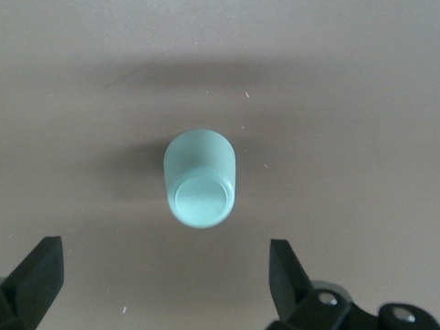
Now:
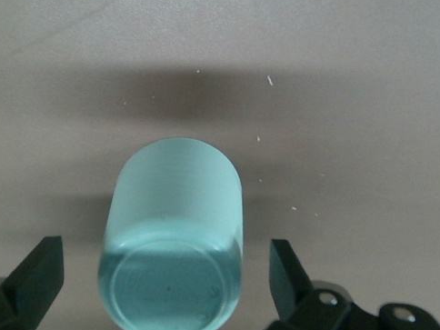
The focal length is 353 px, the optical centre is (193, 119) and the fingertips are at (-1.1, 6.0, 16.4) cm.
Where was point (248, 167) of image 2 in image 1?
[239, 144]
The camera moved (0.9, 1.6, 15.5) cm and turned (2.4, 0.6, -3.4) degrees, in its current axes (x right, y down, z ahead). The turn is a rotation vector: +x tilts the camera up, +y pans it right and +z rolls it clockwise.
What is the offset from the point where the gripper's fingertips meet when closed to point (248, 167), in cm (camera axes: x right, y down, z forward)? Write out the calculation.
Match in image 1: (239, 144)
Lens distortion: small
With the camera's turn undone = (239, 144) rotated by (-2.4, -0.6, 3.4) degrees = (233, 161)
Shift in x = 233 - 248 = -15 px
Pixels from centre = 233 - 193 = 40 px
Depth = (focal length · move right - pixels from centre · move ahead) / shift = (353 · 0.9 - 40 · 15.5) / (-15) = (317.7 - 620) / (-15) = -302.3 / (-15) = 20.2 cm
Right of the camera = (x - centre x) · depth / focal length = (248 - 193) · 20.2 / 353 = 3.1 cm
Down from the camera = (y - centre y) · depth / focal length = (167 - 119) · 20.2 / 353 = 2.7 cm
From the fingertips = (right, down, depth) - fingertips = (3.1, 2.7, 20.2) - (-1.1, 6.0, 16.4) = (4.2, -3.3, 3.8) cm
Would the fingertips close on that exact spot? no
